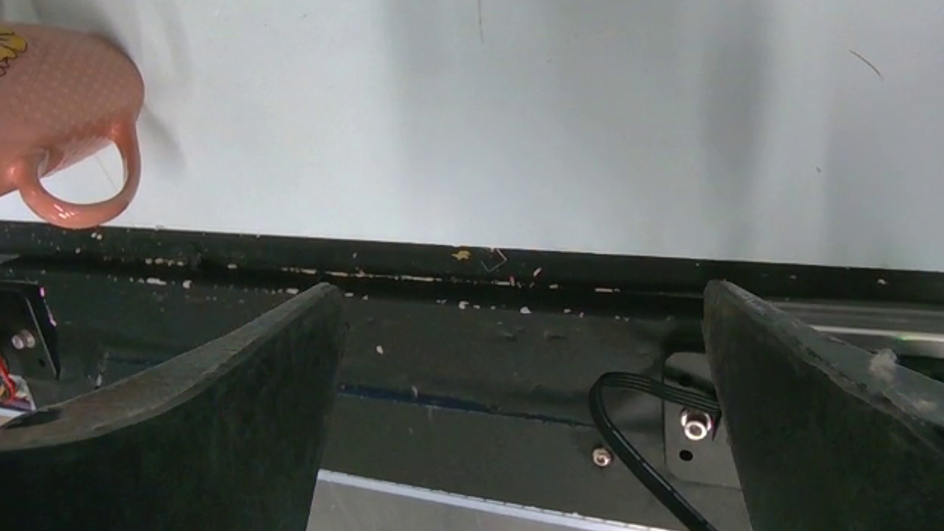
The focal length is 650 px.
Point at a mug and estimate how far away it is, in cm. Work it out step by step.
Pixel: (9, 97)
Opposite edges: (5, 192), (13, 25)
Size in the image = √((13 - 5)² + (192 - 25)²) = 167 px
Physical size ≈ 7.5 cm
Distance = focal length × physical size / size in the image = 650 × 7.5 / 167 = 29.2 cm
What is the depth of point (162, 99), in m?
0.343
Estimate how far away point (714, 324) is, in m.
0.143
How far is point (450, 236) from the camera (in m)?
0.314
